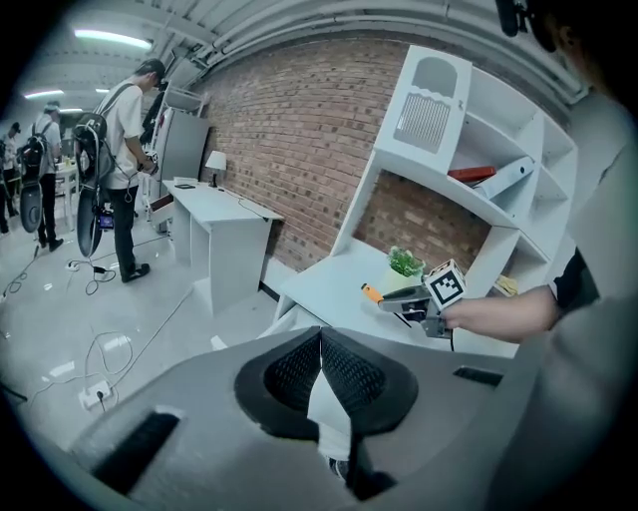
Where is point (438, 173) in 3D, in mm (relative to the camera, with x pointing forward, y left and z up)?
(434, -445, 299)

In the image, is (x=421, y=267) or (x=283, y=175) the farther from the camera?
(x=283, y=175)

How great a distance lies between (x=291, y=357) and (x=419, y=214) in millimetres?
939

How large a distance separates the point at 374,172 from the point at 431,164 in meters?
0.273

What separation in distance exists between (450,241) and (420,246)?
0.591 feet

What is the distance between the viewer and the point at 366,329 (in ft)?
1.196

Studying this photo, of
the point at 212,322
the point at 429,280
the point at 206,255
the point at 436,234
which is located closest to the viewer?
the point at 429,280

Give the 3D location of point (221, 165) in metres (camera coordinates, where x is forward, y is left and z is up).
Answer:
(1.238, 0.971, 0.888)

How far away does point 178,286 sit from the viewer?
99.1cm

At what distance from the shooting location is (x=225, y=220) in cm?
72.1

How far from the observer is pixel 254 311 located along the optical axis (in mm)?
1137

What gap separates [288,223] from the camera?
3.769 ft

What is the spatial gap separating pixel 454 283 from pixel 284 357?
0.320 meters

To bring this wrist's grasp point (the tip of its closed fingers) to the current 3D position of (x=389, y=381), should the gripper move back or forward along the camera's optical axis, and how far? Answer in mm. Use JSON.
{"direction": "back", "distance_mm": 67}

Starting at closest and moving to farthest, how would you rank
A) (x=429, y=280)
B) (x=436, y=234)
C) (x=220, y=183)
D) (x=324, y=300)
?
(x=429, y=280) < (x=324, y=300) < (x=436, y=234) < (x=220, y=183)

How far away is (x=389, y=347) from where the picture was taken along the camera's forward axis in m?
0.067

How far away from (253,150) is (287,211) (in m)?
0.699

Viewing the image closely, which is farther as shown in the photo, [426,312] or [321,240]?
[321,240]

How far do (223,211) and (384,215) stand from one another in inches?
38.00

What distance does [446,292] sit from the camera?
0.770 feet

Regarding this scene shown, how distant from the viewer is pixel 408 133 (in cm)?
44.5

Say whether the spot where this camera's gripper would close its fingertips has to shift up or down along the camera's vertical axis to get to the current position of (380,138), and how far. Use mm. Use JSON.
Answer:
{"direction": "up", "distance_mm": 507}

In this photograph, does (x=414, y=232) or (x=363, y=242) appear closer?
(x=414, y=232)

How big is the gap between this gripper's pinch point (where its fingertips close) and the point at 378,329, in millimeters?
350

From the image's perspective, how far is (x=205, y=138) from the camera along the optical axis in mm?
1351

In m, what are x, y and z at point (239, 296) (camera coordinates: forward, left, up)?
(1.129, 0.644, -0.358)

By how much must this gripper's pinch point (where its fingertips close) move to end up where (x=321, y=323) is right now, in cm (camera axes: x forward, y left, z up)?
(37.4, -0.2, -18.6)
